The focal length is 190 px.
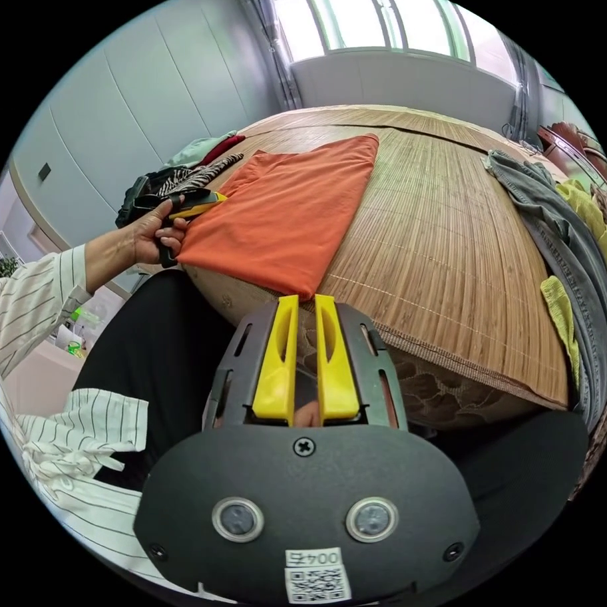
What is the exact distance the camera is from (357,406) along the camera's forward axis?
6.0cm

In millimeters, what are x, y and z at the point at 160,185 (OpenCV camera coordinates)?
(-541, -442, 486)

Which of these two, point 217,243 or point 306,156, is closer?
point 217,243

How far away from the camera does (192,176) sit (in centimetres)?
47.9

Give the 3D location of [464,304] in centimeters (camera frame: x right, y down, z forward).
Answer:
(15.0, 0.0, 13.3)

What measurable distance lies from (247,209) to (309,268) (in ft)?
0.498

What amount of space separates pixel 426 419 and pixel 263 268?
24.9 cm

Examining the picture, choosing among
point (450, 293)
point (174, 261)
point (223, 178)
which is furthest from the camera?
point (223, 178)

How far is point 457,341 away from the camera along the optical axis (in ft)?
0.396

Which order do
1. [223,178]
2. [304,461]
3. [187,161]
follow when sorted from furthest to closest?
1. [187,161]
2. [223,178]
3. [304,461]

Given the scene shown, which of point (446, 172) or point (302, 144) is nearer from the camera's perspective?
point (446, 172)

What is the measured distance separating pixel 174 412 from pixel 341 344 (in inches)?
8.86

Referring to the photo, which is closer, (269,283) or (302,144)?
(269,283)

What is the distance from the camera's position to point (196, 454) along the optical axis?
3.9 centimetres

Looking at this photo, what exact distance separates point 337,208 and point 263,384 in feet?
0.722

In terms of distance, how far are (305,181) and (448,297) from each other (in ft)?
0.875

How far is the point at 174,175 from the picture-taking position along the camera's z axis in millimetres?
499

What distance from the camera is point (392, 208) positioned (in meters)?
0.214

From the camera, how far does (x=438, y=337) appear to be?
127 millimetres

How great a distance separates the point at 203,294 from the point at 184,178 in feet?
1.770

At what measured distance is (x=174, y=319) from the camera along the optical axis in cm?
23.3

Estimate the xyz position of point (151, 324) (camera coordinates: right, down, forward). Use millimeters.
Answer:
(-210, 28, 204)

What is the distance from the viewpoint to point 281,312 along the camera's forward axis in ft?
0.339
